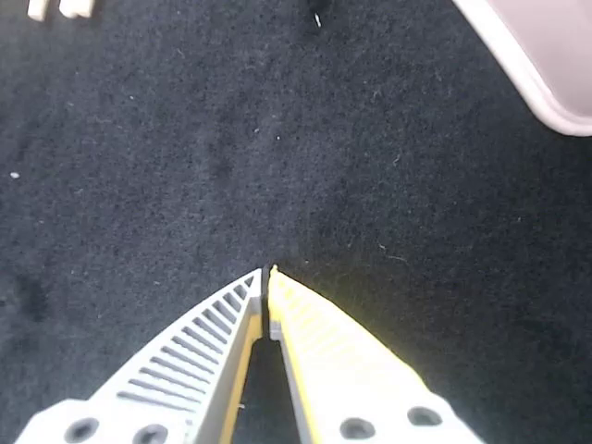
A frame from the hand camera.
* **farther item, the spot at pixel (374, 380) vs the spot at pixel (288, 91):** The spot at pixel (288, 91).
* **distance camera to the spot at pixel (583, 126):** 139 mm.
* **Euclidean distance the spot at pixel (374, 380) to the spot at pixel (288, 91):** 98 mm.
